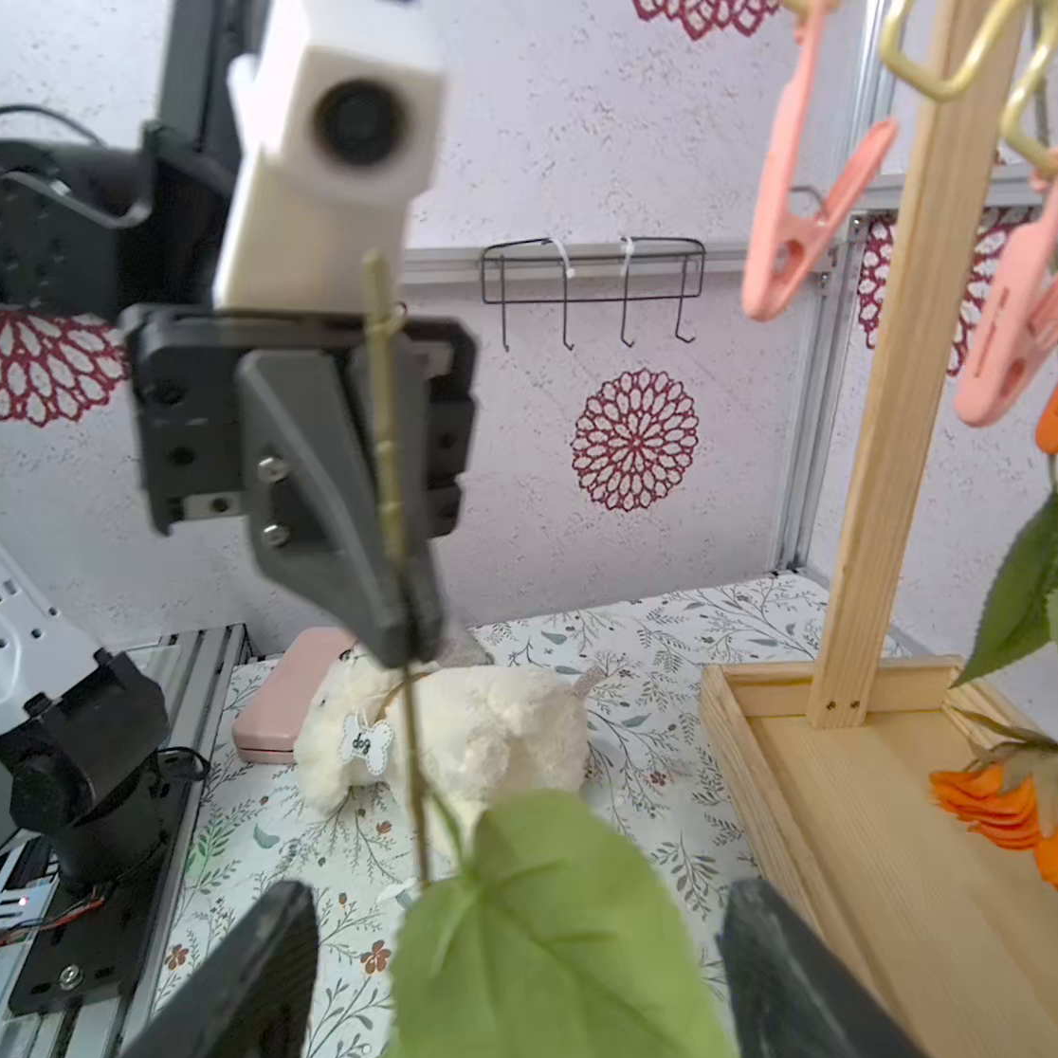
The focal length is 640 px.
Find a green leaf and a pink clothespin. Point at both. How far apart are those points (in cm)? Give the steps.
Green leaf: pixel (555, 1009), depth ~ 15.1 cm
Pink clothespin: pixel (1029, 310), depth ~ 20.7 cm
Offset across the image ~ 23.6 cm
Depth offset = 20.7 - 15.1 = 5.6 cm
Distance = sqrt(offset across the image**2 + depth offset**2) = sqrt(23.6**2 + 5.6**2) = 24.3 cm
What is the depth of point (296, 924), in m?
0.09
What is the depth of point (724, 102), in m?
0.67
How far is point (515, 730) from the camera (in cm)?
43.7
